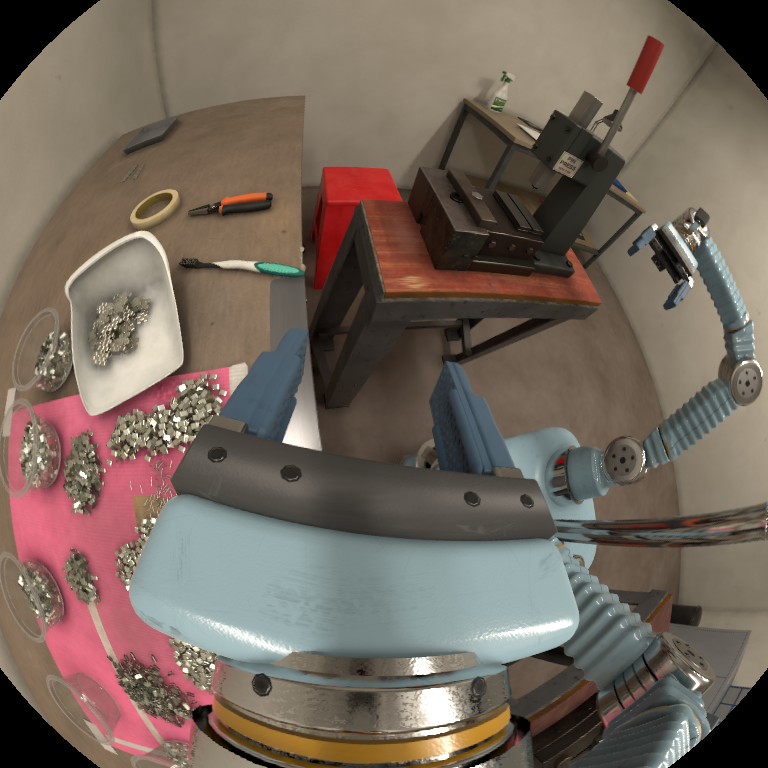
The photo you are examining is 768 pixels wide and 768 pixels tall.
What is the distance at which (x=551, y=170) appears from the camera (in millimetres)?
324

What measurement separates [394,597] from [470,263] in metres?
0.492

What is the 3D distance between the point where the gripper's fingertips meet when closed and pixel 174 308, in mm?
280

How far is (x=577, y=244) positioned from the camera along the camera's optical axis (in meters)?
1.564

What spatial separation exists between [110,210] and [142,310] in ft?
1.233

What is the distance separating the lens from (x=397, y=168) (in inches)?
57.96

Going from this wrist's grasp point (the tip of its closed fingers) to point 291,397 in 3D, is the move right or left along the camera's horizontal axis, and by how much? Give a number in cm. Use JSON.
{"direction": "left", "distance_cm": 3.6}

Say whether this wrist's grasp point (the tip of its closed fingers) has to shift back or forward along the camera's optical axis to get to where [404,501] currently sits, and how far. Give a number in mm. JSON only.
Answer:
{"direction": "back", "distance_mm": 93}

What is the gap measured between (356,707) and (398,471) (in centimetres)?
5.2

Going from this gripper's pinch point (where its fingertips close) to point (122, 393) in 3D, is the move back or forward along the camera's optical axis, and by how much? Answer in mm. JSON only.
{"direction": "forward", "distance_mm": 75}

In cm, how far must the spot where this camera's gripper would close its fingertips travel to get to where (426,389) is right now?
101.5

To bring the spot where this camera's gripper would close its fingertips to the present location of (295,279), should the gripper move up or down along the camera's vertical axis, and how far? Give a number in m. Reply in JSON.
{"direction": "up", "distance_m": 0.122}

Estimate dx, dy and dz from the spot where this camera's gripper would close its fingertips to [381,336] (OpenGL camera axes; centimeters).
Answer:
(0.1, 8.4, -40.7)

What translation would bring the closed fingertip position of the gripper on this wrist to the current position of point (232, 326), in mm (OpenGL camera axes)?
(-169, 58, -144)

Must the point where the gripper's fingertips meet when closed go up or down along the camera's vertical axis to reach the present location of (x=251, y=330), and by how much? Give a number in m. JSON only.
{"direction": "up", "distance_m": 0.052}

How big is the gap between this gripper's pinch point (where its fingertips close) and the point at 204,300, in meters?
0.280

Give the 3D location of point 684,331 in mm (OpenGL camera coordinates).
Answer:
(2184, 382, -1244)

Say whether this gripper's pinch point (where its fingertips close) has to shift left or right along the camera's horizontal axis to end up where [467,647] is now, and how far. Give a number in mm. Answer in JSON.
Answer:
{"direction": "right", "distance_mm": 20}

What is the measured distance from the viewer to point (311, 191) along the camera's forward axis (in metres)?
1.468

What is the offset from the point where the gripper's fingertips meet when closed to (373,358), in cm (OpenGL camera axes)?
(-1.8, 5.0, -51.0)
